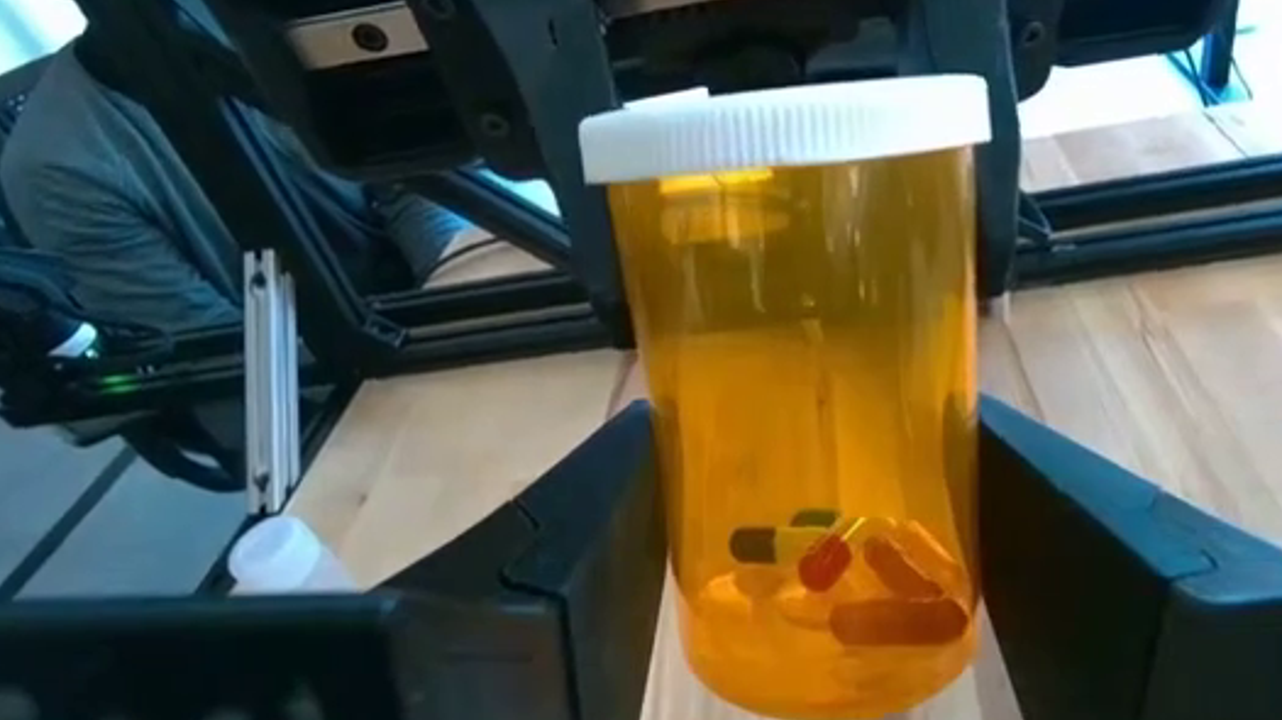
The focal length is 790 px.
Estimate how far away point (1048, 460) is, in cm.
8.4
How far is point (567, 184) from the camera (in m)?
0.119
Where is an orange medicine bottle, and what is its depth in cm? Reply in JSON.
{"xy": [789, 191], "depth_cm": 8.0}
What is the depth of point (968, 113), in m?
0.084
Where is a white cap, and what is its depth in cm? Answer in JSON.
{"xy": [919, 113], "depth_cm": 8.1}
